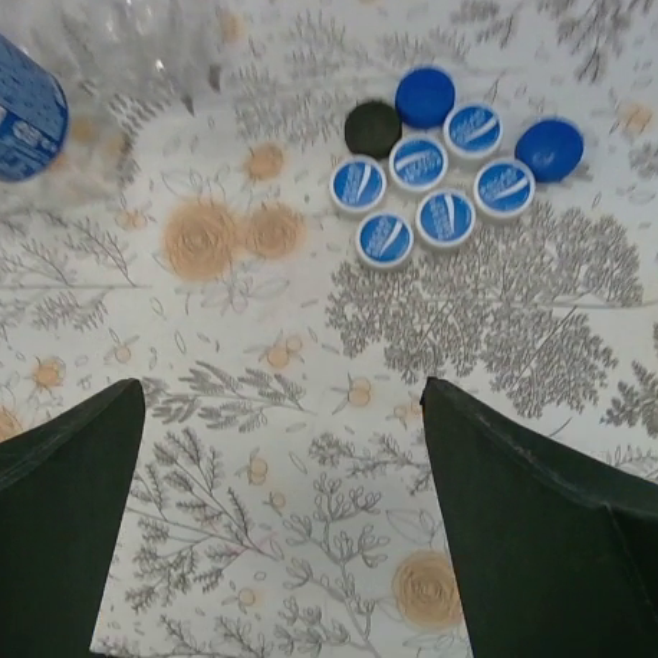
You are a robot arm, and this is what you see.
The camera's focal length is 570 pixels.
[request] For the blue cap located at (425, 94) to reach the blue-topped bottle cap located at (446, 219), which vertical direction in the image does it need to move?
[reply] down
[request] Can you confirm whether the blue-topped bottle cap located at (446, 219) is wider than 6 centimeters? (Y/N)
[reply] N
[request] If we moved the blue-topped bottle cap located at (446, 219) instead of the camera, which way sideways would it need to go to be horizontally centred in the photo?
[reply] left
